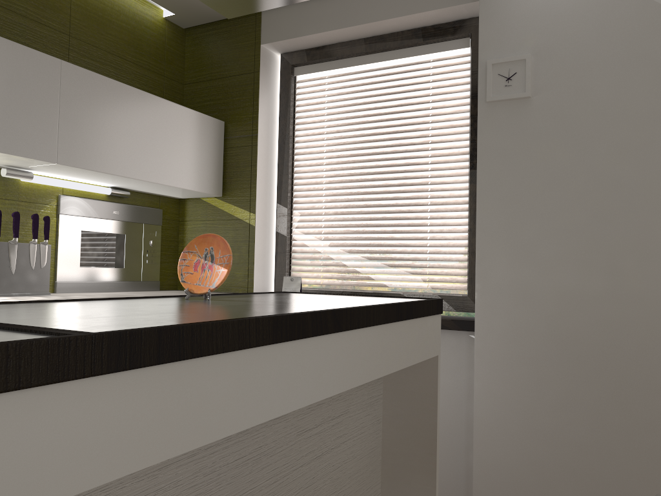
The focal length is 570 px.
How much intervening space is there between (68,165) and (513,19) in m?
1.98

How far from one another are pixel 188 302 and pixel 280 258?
1780mm

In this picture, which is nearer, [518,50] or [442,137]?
[518,50]

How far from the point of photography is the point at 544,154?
7.75 ft

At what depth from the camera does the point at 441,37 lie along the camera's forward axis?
113 inches

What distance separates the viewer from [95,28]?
290 cm

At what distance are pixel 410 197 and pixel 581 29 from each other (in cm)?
108

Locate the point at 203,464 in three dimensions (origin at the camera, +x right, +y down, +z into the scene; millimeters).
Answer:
(-270, 458, 1214)

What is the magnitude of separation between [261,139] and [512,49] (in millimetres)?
1422

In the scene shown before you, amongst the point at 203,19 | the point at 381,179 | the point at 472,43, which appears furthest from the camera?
the point at 203,19

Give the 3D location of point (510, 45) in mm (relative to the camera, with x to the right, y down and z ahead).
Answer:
(772, -866, 2448)

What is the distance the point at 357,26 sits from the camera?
2.94 metres

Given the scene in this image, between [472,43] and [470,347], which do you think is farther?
[472,43]

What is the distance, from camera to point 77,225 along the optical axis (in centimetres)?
280

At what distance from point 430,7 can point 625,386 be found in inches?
74.4

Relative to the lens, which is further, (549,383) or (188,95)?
(188,95)

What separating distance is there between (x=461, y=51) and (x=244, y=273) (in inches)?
478

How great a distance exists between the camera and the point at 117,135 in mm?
2609

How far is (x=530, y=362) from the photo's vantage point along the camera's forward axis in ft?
7.71

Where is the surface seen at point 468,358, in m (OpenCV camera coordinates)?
(0.62, 0.50, 2.58)

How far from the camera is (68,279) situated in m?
2.75

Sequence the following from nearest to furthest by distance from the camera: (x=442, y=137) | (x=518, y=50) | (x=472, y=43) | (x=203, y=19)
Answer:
(x=518, y=50)
(x=472, y=43)
(x=203, y=19)
(x=442, y=137)

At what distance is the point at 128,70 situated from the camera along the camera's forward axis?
309 cm
